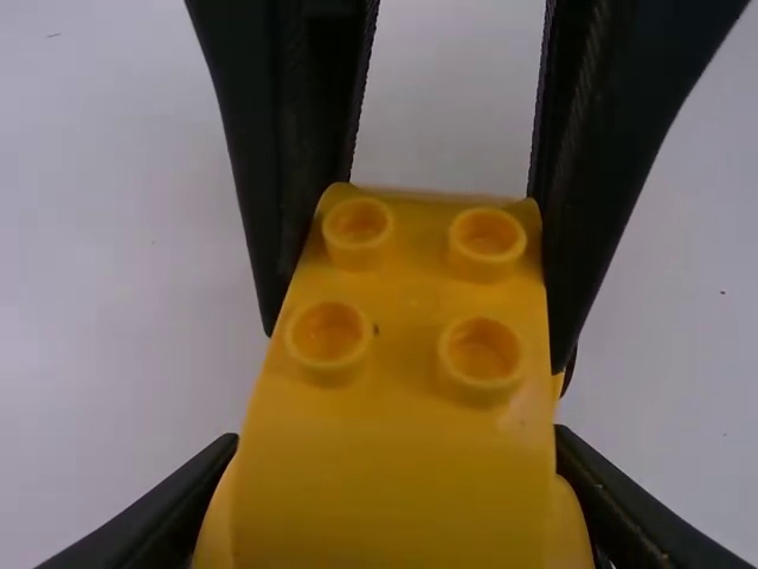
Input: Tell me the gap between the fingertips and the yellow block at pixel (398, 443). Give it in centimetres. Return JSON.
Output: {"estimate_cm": 4.6}
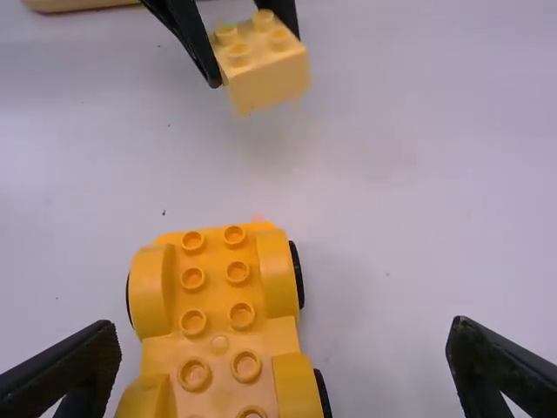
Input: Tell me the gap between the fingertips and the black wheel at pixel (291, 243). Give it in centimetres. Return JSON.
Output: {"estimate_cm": 4.2}
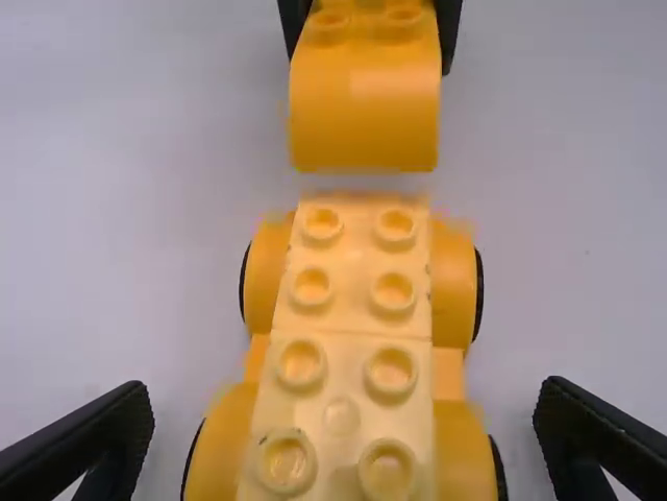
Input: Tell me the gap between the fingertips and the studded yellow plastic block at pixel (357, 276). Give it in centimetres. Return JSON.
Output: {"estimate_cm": 3.1}
